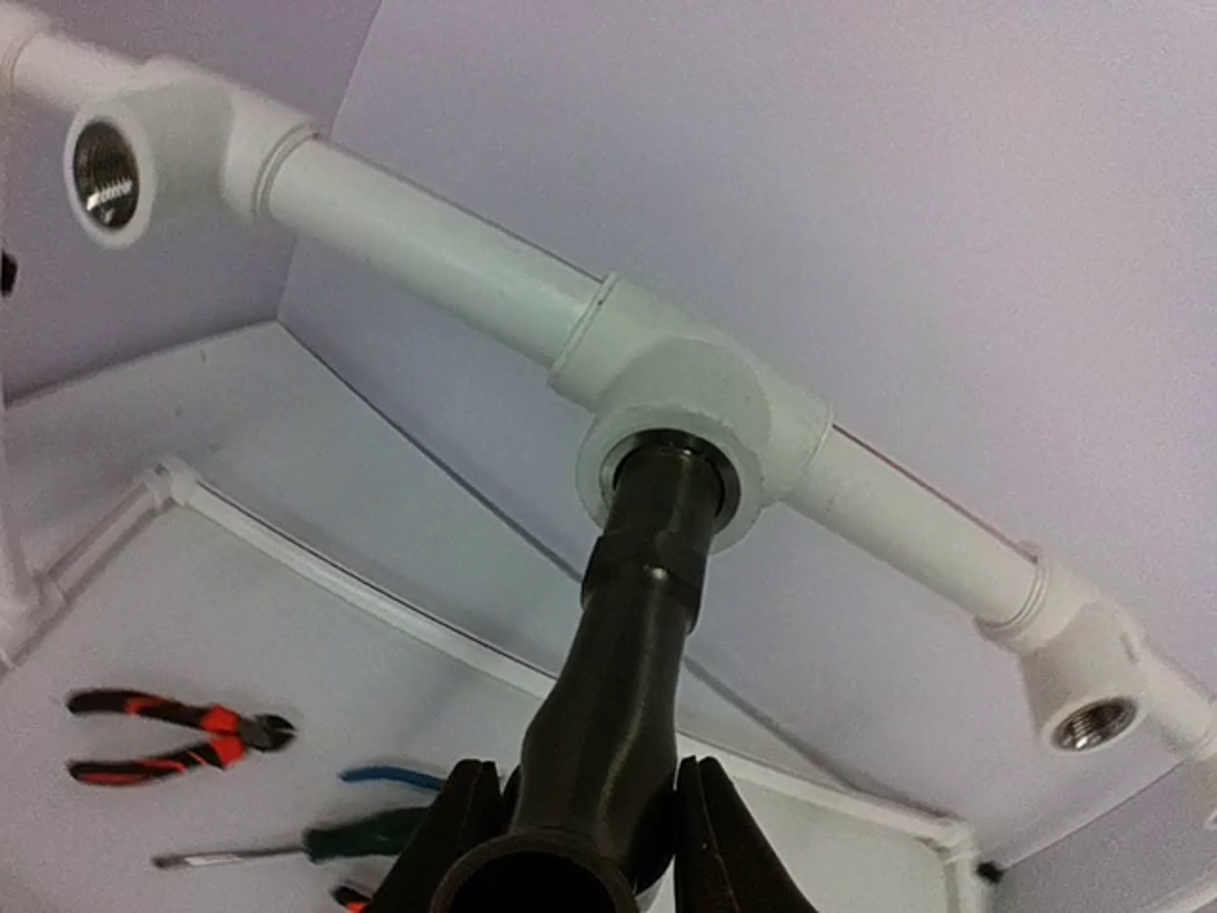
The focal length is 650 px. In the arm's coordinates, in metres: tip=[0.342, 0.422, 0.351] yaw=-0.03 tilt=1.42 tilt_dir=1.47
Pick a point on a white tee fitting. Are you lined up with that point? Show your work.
White tee fitting: at (183, 137)
Going straight down, the gripper lands at: (591, 791)
Offset right in the picture ≈ -0.122 m
Offset up in the picture ≈ 0.095 m
Picture right, in the arm's axes = (cos(yaw), sin(yaw)) = (cos(-0.03), sin(-0.03)) = (1.000, -0.030)
Picture up, in the arm's axes = (-sin(yaw), cos(yaw)) = (0.030, 1.000)
Move = offset right · picture right + offset up · picture up = -0.122 · (1.000, -0.030) + 0.095 · (0.030, 1.000) = (-0.119, 0.099) m
New position = tip + move = (0.342, 0.422) + (-0.119, 0.099) = (0.223, 0.521) m
Length of the move = √((-0.119)² + 0.099²) = 0.155 m
Lined up (within 0.02 m)? 0.155 ≥ 0.02, so no
